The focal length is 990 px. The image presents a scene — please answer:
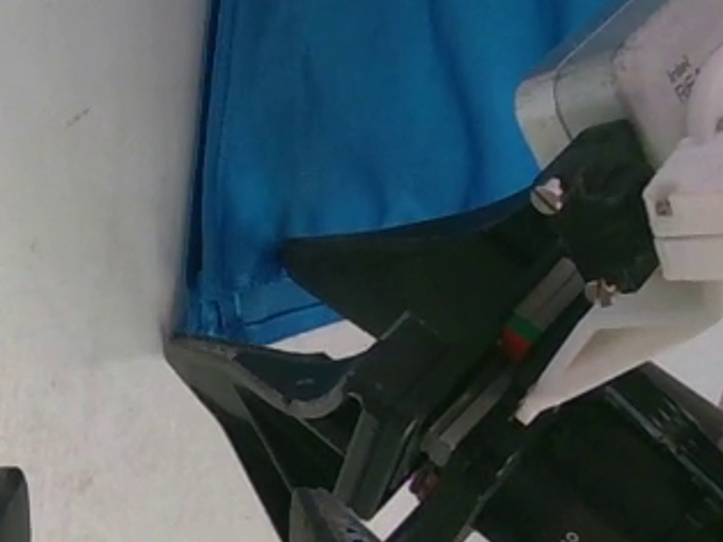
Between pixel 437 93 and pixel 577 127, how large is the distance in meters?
0.198

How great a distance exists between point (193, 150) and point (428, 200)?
0.406 ft

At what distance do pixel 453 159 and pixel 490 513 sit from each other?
18.7cm

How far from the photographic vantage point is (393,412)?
0.642 ft

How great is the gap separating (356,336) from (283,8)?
13.5cm

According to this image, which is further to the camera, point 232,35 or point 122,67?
point 232,35

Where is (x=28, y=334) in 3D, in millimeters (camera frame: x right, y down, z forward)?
(-89, 16, 255)

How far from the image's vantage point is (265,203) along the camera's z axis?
12.25 inches

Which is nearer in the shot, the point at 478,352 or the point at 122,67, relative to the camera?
the point at 478,352

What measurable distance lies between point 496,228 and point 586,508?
0.245 feet

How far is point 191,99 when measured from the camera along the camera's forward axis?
0.277 meters

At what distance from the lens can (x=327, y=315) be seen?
356mm

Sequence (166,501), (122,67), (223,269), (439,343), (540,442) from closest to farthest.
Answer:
(439,343) → (540,442) → (122,67) → (223,269) → (166,501)

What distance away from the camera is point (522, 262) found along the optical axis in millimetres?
260

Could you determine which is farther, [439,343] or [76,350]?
[76,350]

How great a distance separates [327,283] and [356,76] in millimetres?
68

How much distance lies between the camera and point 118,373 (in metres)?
0.286

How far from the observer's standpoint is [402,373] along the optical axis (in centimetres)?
19.8

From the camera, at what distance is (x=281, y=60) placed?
0.978ft

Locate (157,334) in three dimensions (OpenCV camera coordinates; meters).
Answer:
(-0.062, 0.019, 0.295)

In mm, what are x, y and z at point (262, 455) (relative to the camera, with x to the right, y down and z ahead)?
(-28, 53, 279)

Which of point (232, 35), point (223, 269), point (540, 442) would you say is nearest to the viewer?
point (540, 442)

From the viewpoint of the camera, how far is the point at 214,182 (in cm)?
28.9
